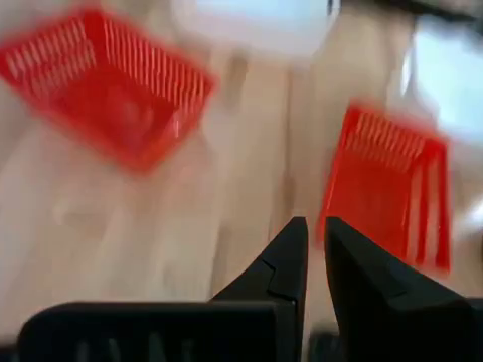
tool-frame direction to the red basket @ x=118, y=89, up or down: up
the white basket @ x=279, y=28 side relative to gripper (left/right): left
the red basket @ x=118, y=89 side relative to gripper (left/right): left
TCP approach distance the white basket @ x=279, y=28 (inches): 12.2
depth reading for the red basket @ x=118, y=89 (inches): 12.2
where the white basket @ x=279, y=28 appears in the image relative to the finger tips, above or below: above
